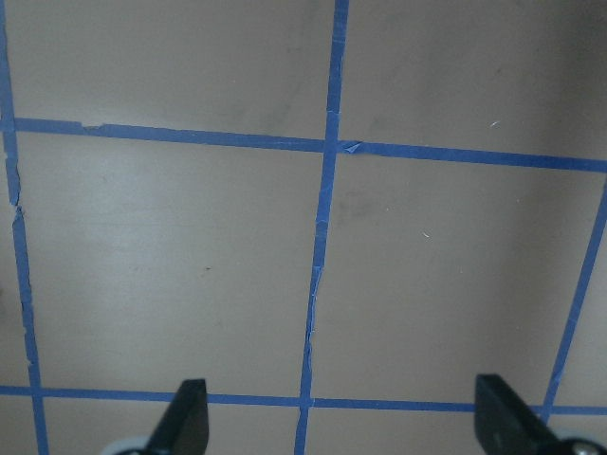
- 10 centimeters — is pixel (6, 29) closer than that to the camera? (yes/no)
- No.
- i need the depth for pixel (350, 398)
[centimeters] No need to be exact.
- 41 centimeters.
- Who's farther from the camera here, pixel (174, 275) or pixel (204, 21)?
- Pixel (174, 275).
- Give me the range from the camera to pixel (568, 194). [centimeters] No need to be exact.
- 36 centimeters.
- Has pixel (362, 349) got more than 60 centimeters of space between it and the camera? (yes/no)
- No.
